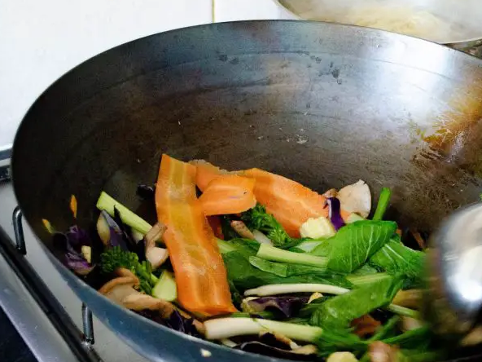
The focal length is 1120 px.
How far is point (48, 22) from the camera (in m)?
0.717
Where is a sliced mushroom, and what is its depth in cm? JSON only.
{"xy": [132, 296], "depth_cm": 55.5}
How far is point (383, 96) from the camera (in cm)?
66.6
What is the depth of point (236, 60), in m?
0.650
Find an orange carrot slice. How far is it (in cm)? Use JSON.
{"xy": [190, 240], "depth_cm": 61.2}
